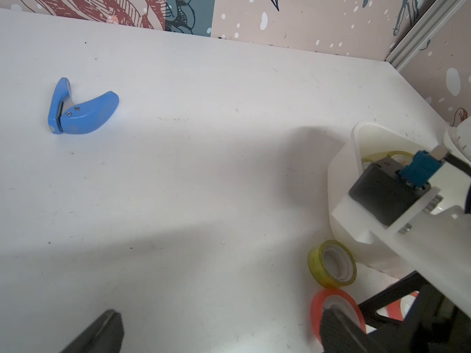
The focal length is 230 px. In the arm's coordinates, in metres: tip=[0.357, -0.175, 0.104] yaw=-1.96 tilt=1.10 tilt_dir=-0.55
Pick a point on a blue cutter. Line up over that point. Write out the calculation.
Blue cutter: at (71, 119)
Spot straight below the gripper: (185, 334)
Offset right in the picture ≈ -0.124 m
Offset up in the picture ≈ 0.155 m
Picture right, in the arm's axes = (cos(yaw), sin(yaw)) = (cos(-1.96), sin(-1.96)) = (-0.379, -0.925)
Picture up, in the arm's axes = (-sin(yaw), cos(yaw)) = (0.925, -0.379)
Move = offset right * picture right + offset up * picture up = -0.124 * (-0.379, -0.925) + 0.155 * (0.925, -0.379) = (0.190, 0.056) m
Target = tip + move = (0.357, -0.175) + (0.190, 0.056) = (0.547, -0.119) m
Distance to move = sqrt(0.190^2 + 0.056^2) = 0.198 m
Lined up already (within 0.02 m)? 0.198 >= 0.02, so no
